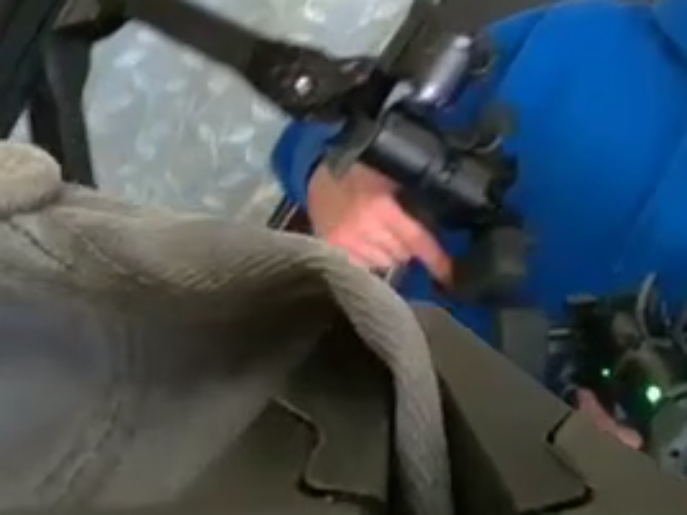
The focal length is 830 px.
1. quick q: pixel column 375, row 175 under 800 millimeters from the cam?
yes
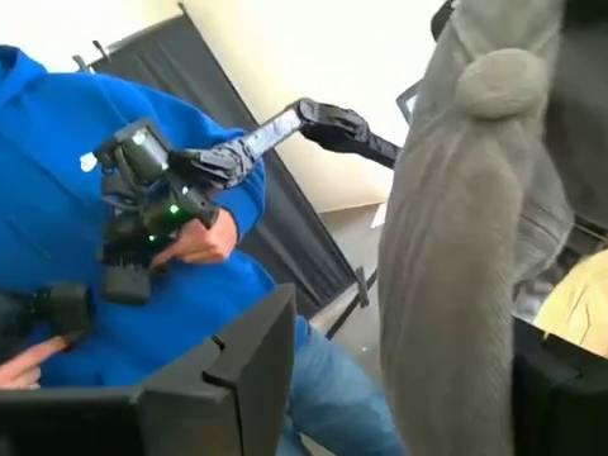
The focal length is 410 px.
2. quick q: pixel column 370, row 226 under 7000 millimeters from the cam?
yes
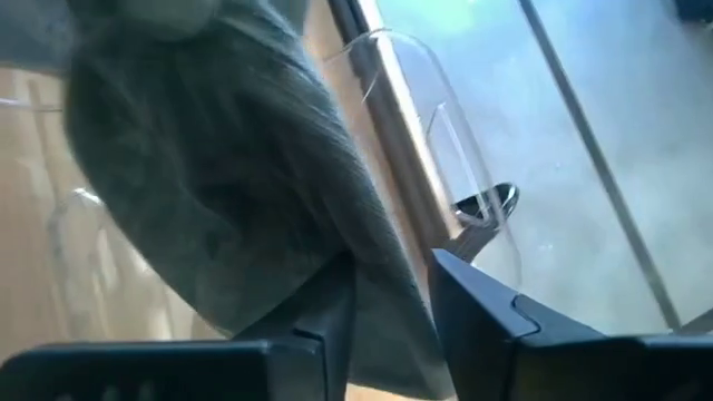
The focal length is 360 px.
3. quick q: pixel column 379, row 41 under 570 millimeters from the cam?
yes
